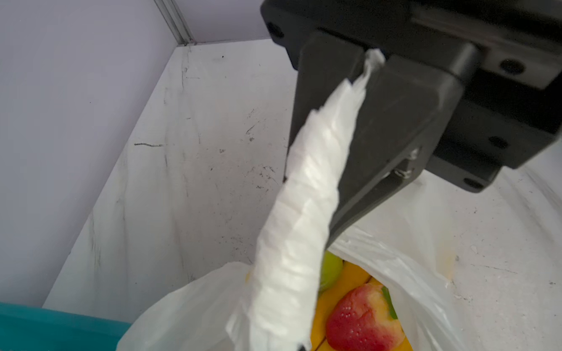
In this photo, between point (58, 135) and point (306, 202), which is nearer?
point (306, 202)

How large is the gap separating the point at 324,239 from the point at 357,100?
3.8 centimetres

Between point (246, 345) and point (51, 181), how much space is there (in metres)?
0.544

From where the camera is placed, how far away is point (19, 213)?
16.43 inches

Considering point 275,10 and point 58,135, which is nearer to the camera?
point 275,10

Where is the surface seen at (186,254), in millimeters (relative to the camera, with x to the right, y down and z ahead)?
(-143, 112, 415)

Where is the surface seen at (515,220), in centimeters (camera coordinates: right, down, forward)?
(27.8, 5.1, 34.0)

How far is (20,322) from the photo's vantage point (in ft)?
1.028

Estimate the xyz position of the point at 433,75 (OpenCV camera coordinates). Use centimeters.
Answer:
(4.0, -2.4, 7.8)

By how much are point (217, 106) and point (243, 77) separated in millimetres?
81

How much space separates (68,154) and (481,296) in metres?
0.634

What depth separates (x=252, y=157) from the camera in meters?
0.480

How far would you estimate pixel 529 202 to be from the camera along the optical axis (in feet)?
1.141

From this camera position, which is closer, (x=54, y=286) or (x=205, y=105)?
(x=54, y=286)

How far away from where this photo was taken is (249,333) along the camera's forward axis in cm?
6.2

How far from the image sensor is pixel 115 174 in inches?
21.01

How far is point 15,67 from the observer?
41.4 centimetres

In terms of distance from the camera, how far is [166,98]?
0.617 m

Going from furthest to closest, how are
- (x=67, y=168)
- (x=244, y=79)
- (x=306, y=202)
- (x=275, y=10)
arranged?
1. (x=244, y=79)
2. (x=67, y=168)
3. (x=275, y=10)
4. (x=306, y=202)

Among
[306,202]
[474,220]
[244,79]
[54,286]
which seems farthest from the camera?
[244,79]

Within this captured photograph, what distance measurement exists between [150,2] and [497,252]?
77.2 cm

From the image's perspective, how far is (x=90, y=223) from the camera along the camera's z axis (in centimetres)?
48.7

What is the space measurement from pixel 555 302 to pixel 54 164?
696 mm
